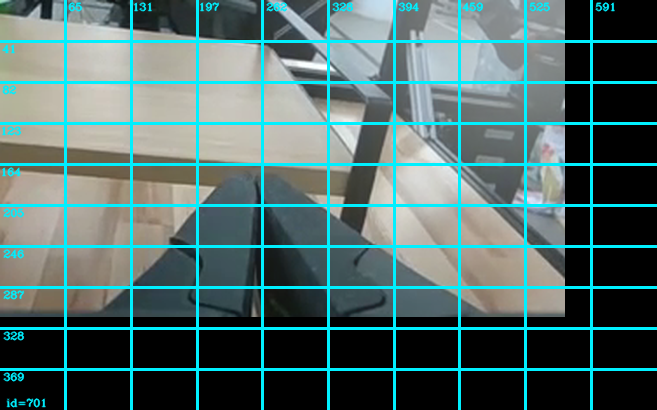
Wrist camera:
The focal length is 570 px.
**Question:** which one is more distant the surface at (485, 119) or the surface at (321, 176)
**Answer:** The surface at (485, 119)

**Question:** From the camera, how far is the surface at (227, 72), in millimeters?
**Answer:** 328mm

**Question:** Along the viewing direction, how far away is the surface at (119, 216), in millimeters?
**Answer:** 413mm

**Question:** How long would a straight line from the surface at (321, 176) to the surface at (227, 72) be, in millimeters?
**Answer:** 120mm

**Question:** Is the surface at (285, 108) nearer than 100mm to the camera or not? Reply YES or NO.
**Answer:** NO

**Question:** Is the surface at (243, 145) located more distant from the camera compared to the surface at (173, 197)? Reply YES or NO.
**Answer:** NO

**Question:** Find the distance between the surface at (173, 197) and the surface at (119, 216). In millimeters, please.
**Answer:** 54mm

